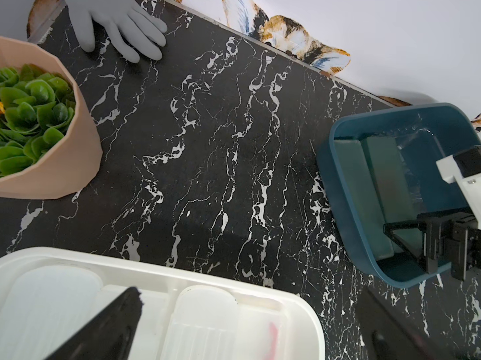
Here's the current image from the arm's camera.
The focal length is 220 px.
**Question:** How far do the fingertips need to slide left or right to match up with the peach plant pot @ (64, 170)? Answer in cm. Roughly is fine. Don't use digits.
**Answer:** Left: nineteen centimetres.

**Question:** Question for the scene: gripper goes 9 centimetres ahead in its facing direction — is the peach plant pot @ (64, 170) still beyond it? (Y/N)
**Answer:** Y.

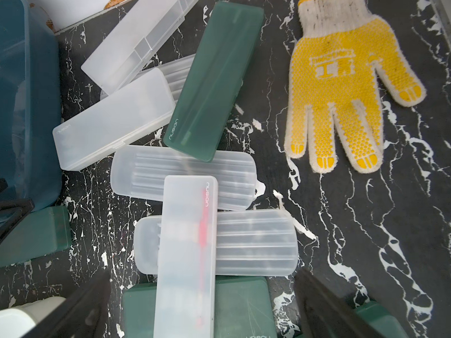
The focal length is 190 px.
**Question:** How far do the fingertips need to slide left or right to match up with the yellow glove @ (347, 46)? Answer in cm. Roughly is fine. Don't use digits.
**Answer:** Right: nineteen centimetres.

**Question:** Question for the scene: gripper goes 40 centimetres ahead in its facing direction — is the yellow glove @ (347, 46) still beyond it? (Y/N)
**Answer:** N.

